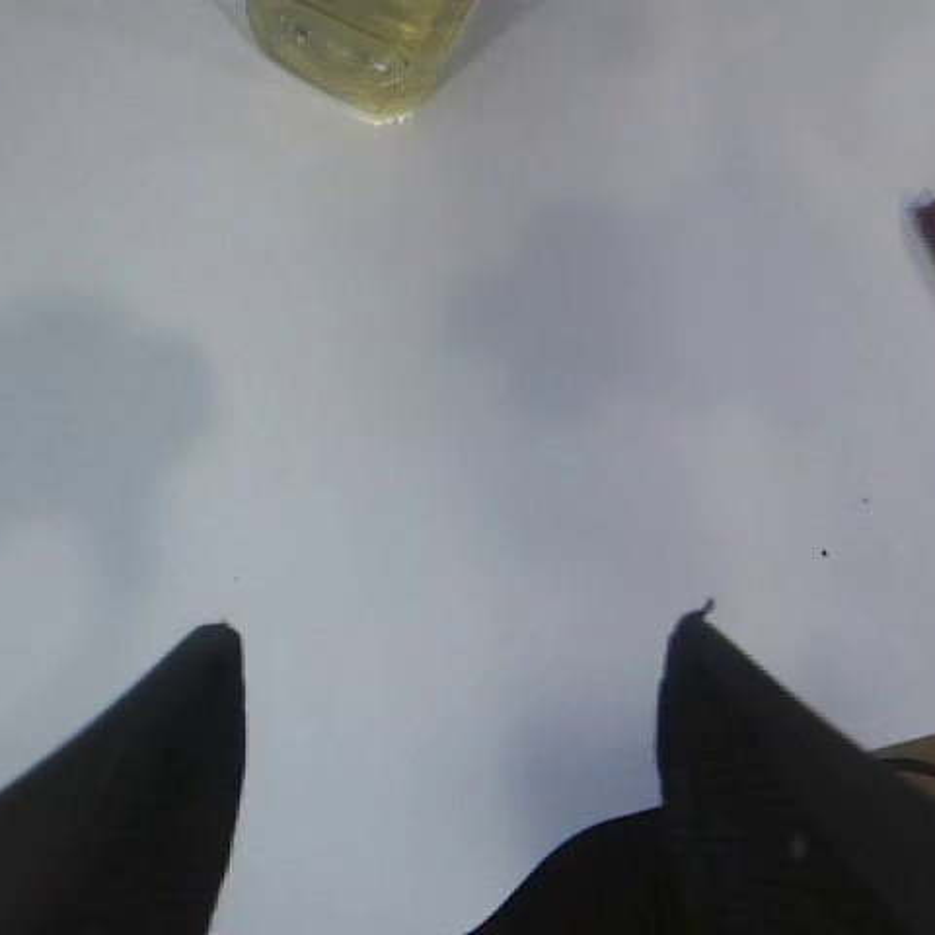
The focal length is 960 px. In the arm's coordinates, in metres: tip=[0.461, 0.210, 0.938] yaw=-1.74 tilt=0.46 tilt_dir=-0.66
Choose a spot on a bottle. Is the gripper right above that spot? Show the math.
Bottle: pixel (378, 53)
Where the gripper would land: (314, 557)
Error right in the image ≈ 0.012 m
Error up in the image ≈ 0.141 m
Image right, in the arm's axes = (cos(yaw), sin(yaw)) = (cos(-1.74), sin(-1.74)) = (-0.168, -0.986)
Image up, in the arm's axes = (-sin(yaw), cos(yaw)) = (0.986, -0.168)
Move = error right * image right + error up * image up = 0.012 * (-0.168, -0.986) + 0.141 * (0.986, -0.168) = (0.137, -0.036) m
New position = tip + move = (0.461, 0.210) + (0.137, -0.036) = (0.598, 0.174) m
Length of the move = sqrt(0.137^2 + (-0.036)^2) = 0.142 m
Lined up (within 0.02 m)? 0.142 >= 0.02, so no
